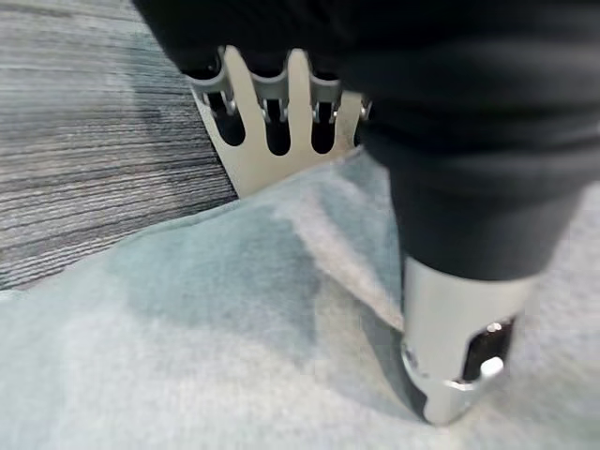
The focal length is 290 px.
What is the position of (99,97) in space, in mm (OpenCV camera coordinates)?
(-350, -246, 498)

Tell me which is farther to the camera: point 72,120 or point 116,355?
point 72,120

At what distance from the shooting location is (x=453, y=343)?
0.261 feet

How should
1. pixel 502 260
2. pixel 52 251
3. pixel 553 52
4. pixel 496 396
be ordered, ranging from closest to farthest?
pixel 553 52 < pixel 502 260 < pixel 496 396 < pixel 52 251

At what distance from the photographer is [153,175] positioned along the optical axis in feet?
1.705

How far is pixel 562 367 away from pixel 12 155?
24.38 inches

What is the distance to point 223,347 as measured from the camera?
0.114 m

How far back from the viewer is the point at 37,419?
11.0 centimetres

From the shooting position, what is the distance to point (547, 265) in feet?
0.220

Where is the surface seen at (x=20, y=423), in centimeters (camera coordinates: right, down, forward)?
(-10.8, 6.9, 10.9)

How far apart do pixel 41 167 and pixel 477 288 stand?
57.8 centimetres

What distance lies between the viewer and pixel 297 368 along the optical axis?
111mm

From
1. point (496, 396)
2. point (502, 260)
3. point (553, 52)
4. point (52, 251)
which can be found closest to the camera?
point (553, 52)

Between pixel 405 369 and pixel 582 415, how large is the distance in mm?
53

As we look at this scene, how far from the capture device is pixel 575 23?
3.9cm

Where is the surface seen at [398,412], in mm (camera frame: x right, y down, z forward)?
(32, 60, 104)

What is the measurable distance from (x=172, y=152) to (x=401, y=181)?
1.883ft

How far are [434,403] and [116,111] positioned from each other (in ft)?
2.031

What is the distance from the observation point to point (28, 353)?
5.00 inches

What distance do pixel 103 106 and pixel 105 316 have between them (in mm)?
519

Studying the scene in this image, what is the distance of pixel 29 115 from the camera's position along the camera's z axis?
0.438 meters

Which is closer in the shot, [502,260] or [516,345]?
[502,260]
